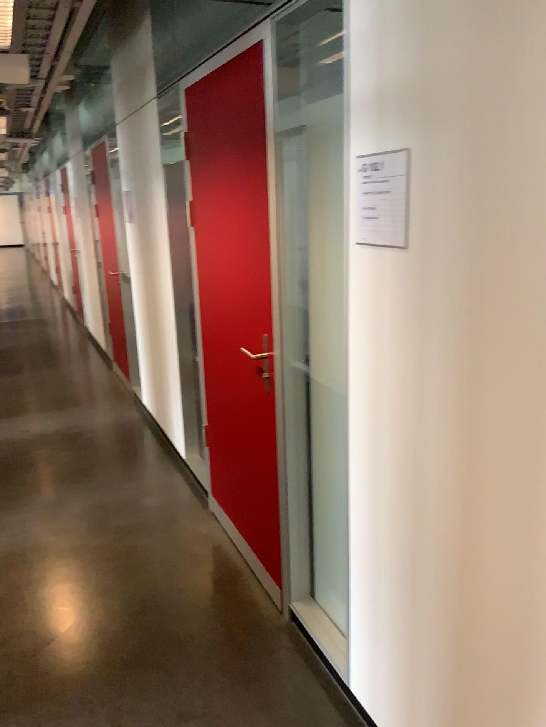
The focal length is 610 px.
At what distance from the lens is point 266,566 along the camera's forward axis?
2646mm

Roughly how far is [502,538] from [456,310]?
0.46m

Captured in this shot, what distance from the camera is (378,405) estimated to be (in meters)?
1.61

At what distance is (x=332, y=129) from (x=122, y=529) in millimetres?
2207

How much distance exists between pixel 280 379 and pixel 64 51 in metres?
2.00

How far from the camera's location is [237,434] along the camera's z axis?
2738mm

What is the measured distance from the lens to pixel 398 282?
4.73ft

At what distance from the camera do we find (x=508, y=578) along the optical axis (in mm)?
1211

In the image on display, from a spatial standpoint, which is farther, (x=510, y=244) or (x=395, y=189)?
(x=395, y=189)

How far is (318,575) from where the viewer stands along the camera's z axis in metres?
2.33

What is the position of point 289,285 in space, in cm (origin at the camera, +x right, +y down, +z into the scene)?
(5, -26, 205)

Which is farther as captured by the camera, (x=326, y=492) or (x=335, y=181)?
(x=326, y=492)

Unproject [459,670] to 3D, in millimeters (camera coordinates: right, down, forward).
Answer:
(424, 699, 1410)

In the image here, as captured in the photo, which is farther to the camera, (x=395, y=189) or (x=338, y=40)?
(x=338, y=40)

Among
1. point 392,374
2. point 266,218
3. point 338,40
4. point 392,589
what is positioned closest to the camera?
point 392,374

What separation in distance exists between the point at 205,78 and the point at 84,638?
2276mm

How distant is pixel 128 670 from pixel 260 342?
1.26 m

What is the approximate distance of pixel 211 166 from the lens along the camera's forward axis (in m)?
2.62

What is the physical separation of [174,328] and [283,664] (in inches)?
83.1

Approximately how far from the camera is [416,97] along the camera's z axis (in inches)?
50.7

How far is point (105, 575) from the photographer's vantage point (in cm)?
274

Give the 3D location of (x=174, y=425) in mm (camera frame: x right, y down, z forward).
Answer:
(-643, 405, 4000)

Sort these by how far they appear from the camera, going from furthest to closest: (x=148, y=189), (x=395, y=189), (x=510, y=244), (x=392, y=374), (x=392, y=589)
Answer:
(x=148, y=189) > (x=392, y=589) > (x=392, y=374) > (x=395, y=189) > (x=510, y=244)
